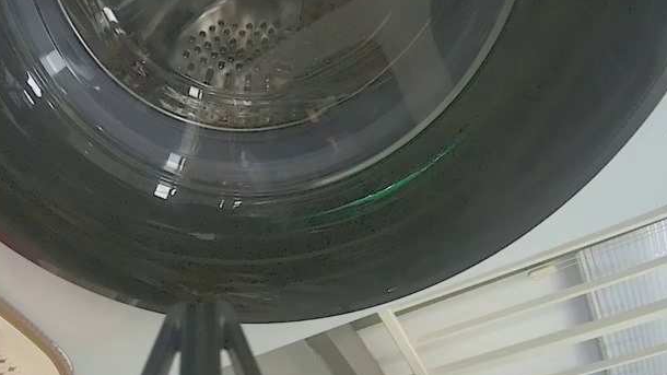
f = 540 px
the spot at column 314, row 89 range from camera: 38.9 cm
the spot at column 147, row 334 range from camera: 46.7 cm
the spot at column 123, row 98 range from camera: 37.3 cm
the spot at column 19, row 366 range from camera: 44.5 cm
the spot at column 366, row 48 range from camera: 37.8 cm
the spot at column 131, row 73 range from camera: 37.5 cm
